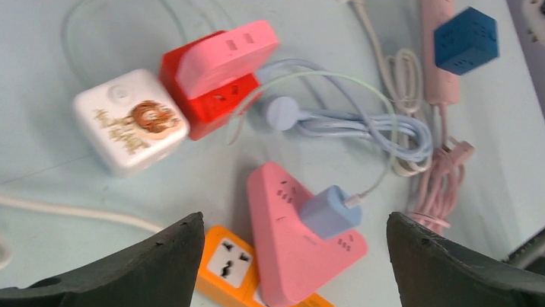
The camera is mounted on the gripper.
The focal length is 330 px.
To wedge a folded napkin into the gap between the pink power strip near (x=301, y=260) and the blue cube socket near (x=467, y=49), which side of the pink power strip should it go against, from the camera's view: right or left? Right.
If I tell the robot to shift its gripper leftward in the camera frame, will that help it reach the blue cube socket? No.
